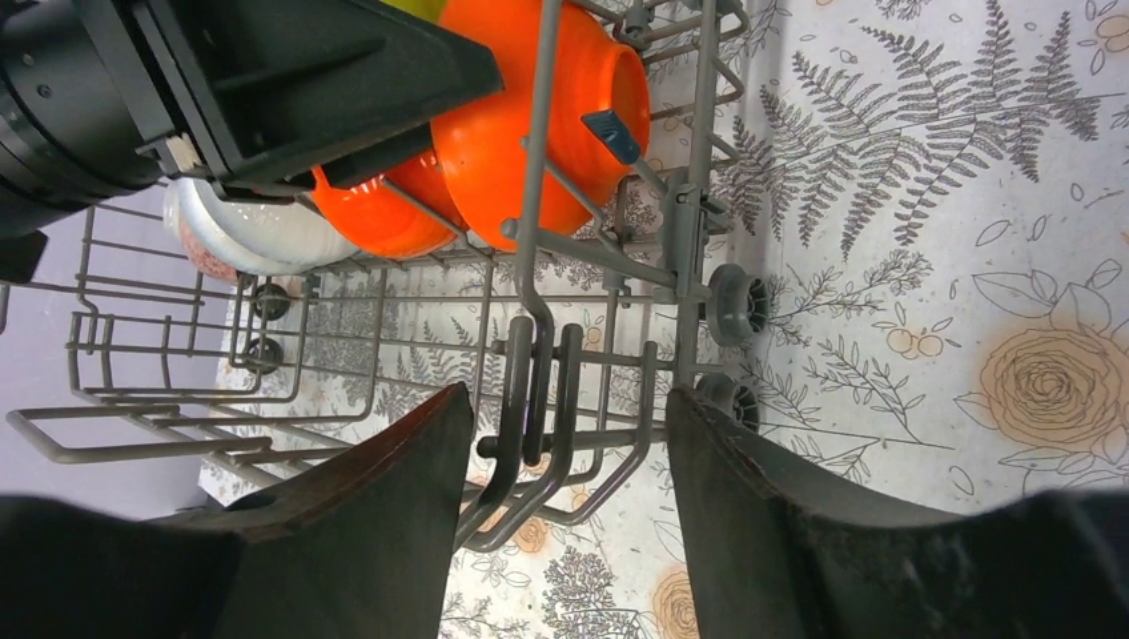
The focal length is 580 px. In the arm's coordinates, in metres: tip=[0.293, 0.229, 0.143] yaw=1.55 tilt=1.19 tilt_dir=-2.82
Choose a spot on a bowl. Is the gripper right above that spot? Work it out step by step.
Bowl: at (479, 132)
Going straight down, the gripper lands at: (566, 396)
Gap right in the image ≈ -0.048 m
Gap up in the image ≈ 0.096 m
Image right, in the arm's axes = (cos(yaw), sin(yaw)) = (cos(1.55), sin(1.55)) = (0.021, 1.000)
Image up, in the arm's axes = (-sin(yaw), cos(yaw)) = (-1.000, 0.021)
Move = gap right × image right + gap up × image up = -0.048 × (0.021, 1.000) + 0.096 × (-1.000, 0.021) = (-0.097, -0.046) m
New position = tip + move = (0.293, 0.229) + (-0.097, -0.046) = (0.196, 0.183) m
Distance to move = √((-0.097)² + (-0.046)²) = 0.107 m
Lined up (within 0.02 m)? 0.107 ≥ 0.02, so no
